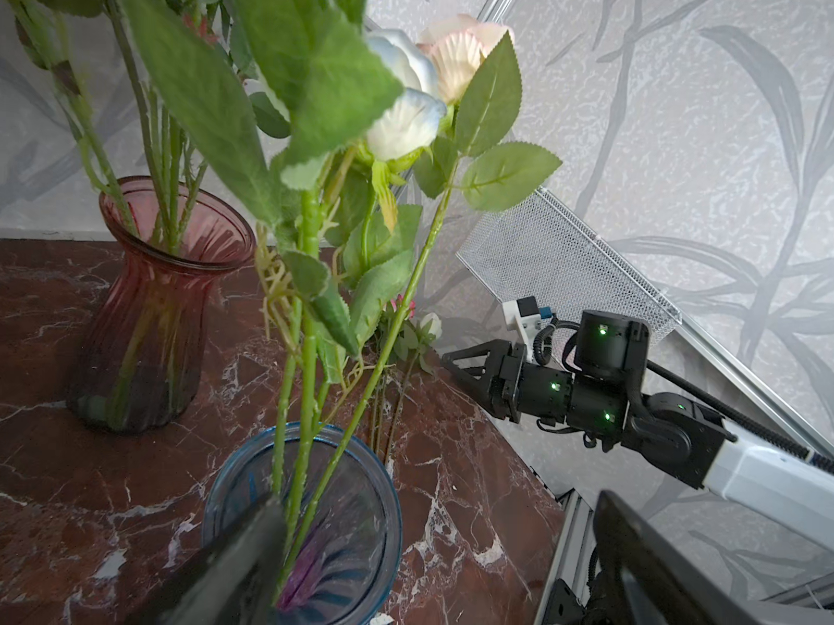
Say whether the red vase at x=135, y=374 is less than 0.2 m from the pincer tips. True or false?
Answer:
False
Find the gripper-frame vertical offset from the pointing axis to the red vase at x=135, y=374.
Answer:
0.098 m down
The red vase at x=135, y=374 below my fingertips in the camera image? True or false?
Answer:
False
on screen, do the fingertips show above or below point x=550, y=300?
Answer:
Below
